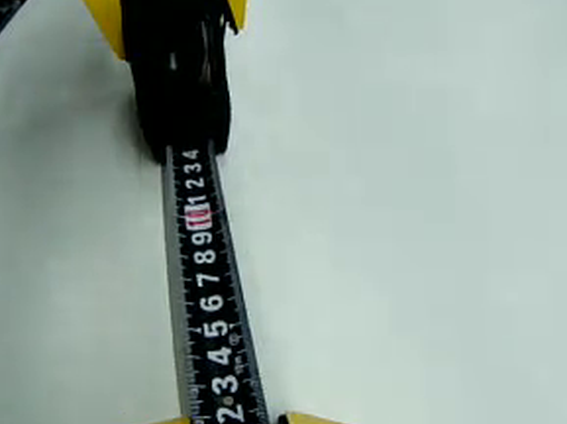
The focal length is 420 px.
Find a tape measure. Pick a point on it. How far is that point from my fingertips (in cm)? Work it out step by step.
Where the fingertips would meet: pixel (255, 415), depth ≈ 12.5 cm
Tape measure: pixel (220, 381), depth ≈ 12.6 cm
Forward = object depth - fingertip depth = 12.6 - 12.5 = 0.1 cm
Right of the fingertips ≈ -1.1 cm
Down from the fingertips ≈ -1.2 cm
Straight-line distance = √(forward² + right² + down²) = √(0.1² + (-1.1)² + (-1.2)²) = 1.6 cm
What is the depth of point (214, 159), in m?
0.19
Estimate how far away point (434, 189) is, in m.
0.19
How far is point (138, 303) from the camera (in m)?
0.16
